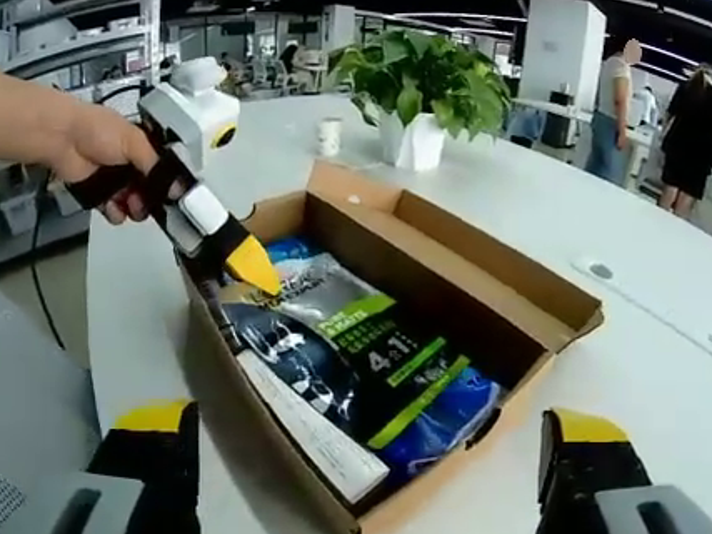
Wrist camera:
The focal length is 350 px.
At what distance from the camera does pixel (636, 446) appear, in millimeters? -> 203 millimeters
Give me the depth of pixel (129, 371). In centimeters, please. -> 26.3 centimeters
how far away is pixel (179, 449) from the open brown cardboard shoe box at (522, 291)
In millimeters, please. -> 356 millimeters
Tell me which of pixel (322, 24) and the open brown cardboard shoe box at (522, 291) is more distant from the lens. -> Pixel (322, 24)
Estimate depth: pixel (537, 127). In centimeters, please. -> 356.9 centimeters
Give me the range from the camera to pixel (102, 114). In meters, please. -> 0.194 meters
